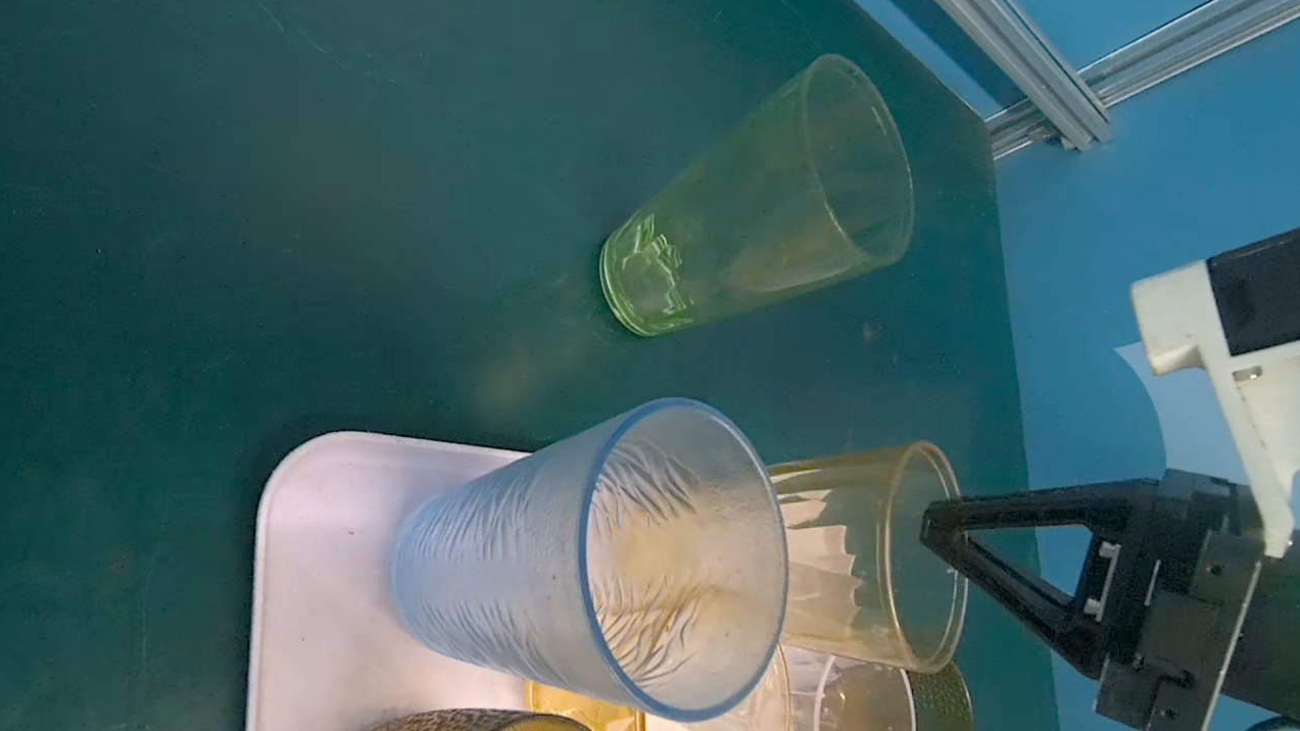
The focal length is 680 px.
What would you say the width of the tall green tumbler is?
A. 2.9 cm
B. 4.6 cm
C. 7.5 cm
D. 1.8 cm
C.
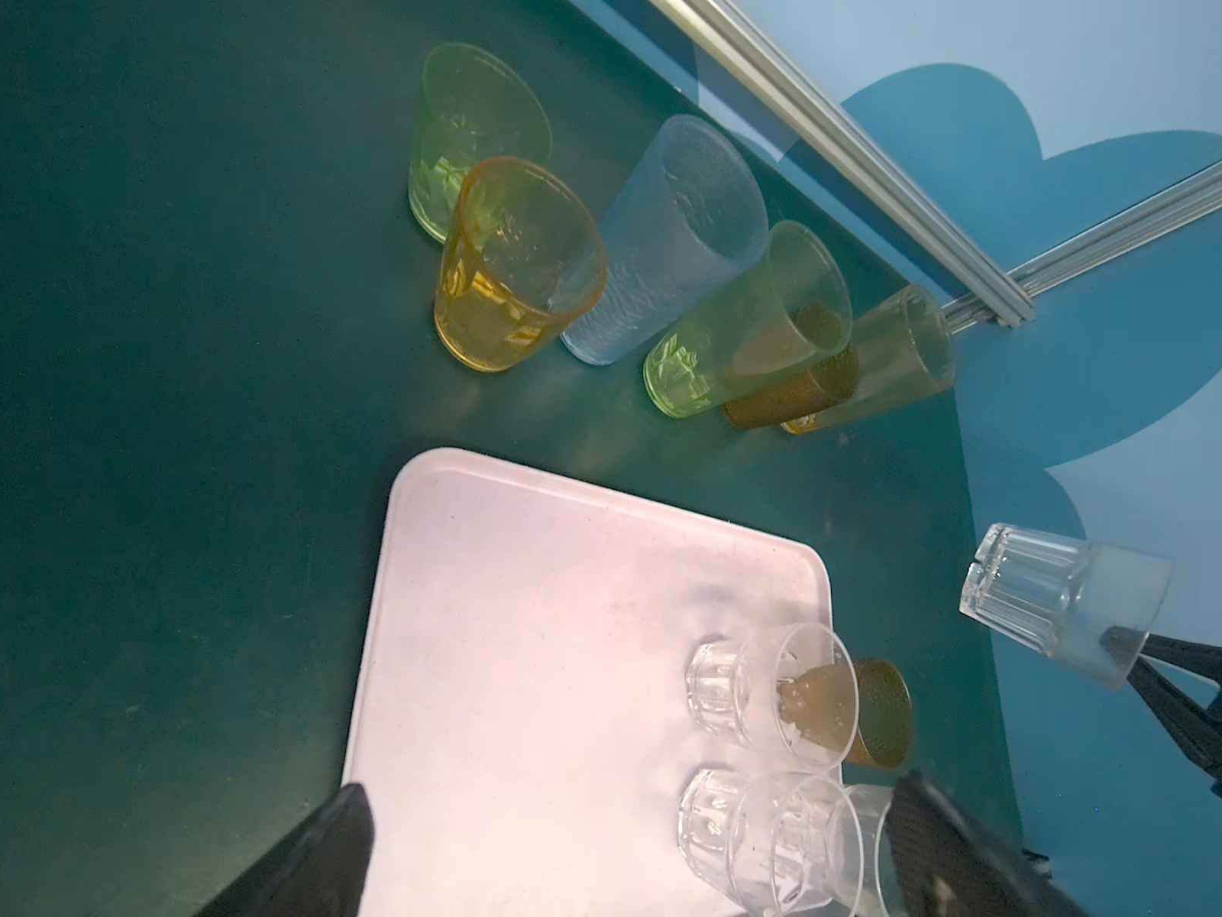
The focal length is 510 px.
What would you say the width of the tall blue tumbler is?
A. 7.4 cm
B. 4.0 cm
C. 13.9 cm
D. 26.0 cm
A.
